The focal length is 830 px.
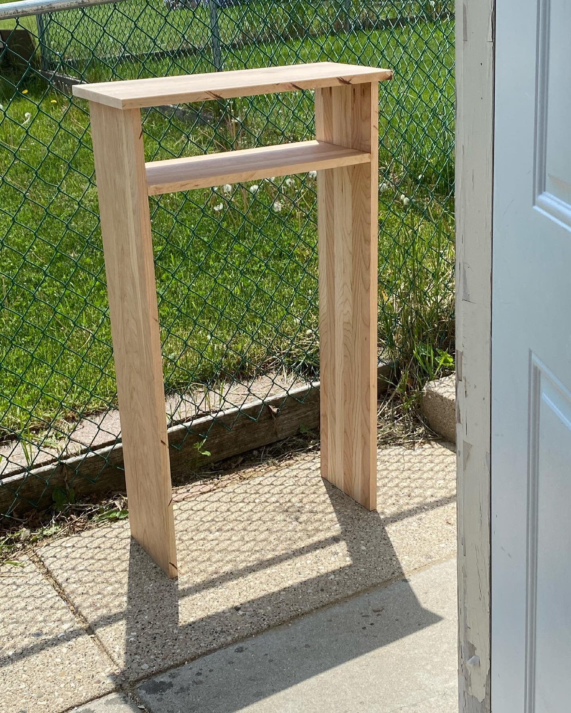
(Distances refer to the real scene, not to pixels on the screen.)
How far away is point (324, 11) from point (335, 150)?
210 inches

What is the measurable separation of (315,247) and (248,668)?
2447 millimetres

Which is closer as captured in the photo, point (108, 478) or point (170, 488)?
point (170, 488)

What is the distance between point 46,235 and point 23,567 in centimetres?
265

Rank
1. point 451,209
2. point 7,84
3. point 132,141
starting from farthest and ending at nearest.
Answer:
point 7,84 → point 451,209 → point 132,141

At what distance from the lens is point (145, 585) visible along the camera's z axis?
2.63 metres

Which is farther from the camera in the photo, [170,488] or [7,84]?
[7,84]

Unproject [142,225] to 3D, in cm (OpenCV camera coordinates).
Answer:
(-40, -36, 229)

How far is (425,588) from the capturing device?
2561 millimetres

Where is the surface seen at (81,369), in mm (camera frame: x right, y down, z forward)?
(-875, 55, 3545)

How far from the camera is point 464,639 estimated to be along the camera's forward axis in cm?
170

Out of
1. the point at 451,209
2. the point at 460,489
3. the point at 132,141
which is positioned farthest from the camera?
the point at 451,209

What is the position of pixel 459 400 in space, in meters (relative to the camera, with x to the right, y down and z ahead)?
(0.33, 0.08, 1.55)

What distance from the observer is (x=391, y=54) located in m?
6.34

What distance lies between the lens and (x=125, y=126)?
7.22 feet

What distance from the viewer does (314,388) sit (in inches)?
134

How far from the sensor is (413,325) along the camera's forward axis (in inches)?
143

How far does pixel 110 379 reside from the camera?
11.7 feet

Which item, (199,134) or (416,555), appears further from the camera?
(199,134)

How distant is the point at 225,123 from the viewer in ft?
18.5

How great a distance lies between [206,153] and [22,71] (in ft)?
13.2

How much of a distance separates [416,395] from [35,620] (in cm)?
175

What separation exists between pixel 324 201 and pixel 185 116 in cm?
346
